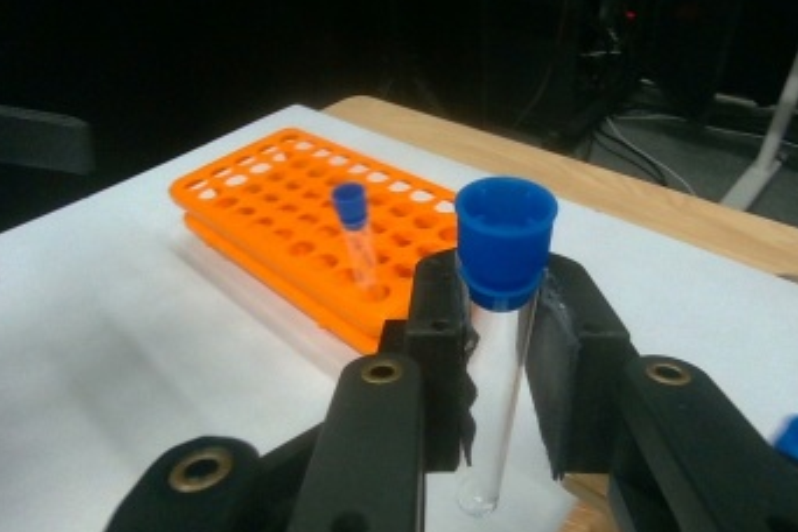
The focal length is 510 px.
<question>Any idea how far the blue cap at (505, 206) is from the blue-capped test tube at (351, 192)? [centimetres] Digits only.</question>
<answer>17.1</answer>
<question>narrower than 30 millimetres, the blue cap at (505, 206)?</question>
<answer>Yep.</answer>
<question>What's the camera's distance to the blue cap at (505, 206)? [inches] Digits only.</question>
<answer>3.0</answer>
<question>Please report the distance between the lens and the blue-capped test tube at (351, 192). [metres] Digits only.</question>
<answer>0.236</answer>
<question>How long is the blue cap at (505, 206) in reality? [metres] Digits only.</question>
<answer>0.020</answer>
